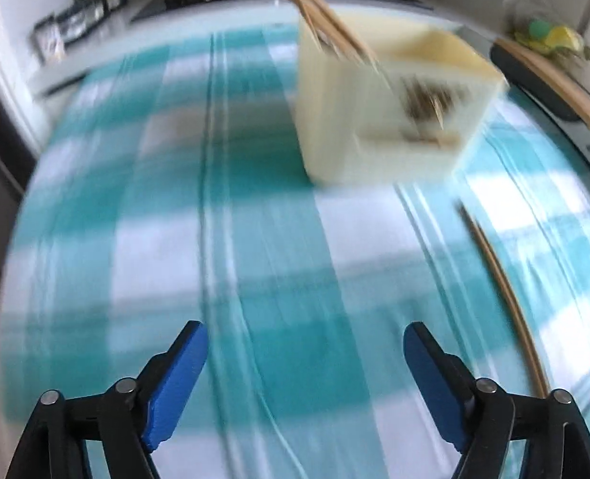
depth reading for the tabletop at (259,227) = 233 mm.
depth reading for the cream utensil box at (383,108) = 183 mm.
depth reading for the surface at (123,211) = 240 mm.
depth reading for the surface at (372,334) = 190 mm.
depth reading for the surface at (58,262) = 210 mm.
